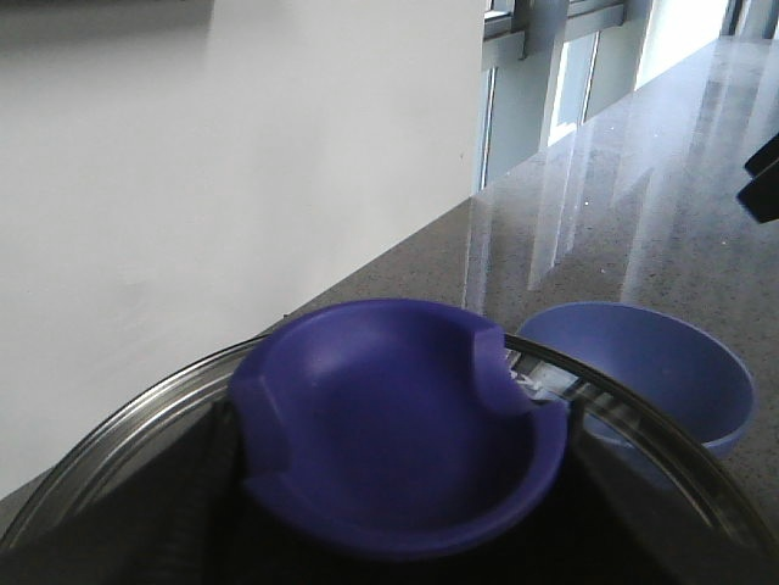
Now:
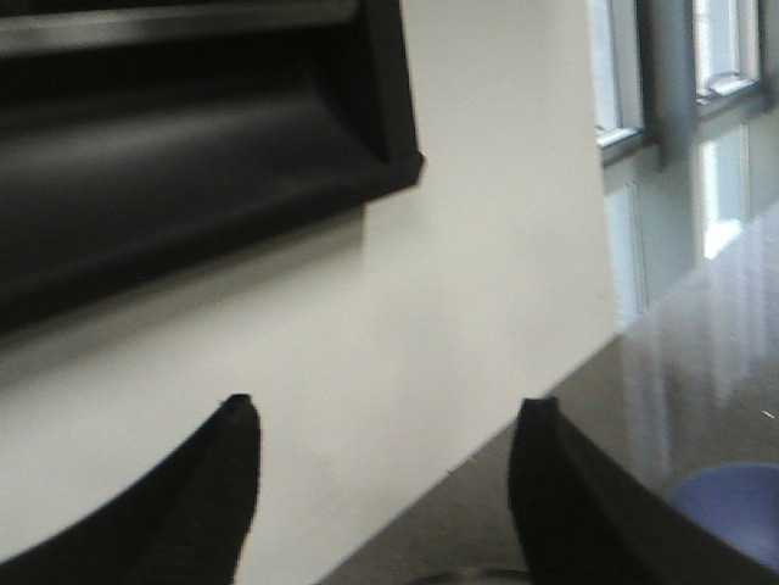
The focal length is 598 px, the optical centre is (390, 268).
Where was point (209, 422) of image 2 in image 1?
on the gripper
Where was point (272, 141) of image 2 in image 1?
out of view
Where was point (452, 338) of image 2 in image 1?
[308, 167]
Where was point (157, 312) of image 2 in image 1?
out of view
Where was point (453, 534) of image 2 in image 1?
hidden
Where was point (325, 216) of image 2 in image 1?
out of view
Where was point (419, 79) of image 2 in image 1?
out of view
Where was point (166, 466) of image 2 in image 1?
on the gripper
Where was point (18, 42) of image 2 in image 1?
out of view
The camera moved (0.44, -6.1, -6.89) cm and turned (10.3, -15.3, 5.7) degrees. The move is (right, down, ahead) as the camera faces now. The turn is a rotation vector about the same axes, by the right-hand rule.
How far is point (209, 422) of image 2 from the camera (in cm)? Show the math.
Same point in image 1: it moves with the camera, so can't triangulate
Depth ≈ 9.5 cm
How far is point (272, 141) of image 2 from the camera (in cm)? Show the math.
Same point in image 1: out of view, so can't triangulate
Depth ≈ 37.5 cm
